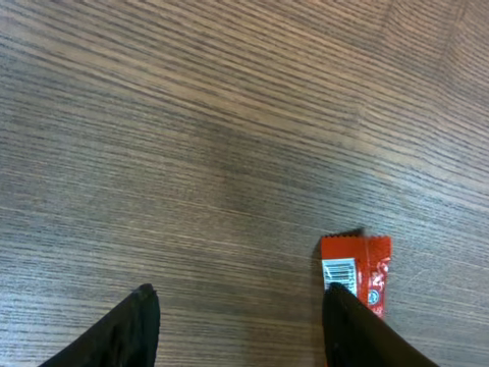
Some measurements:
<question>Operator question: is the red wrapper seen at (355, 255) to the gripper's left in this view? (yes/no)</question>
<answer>No.</answer>
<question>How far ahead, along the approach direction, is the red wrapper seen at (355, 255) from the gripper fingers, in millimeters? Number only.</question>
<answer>59</answer>
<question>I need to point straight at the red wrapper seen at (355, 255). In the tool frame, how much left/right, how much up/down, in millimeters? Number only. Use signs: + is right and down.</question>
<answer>55, 30</answer>
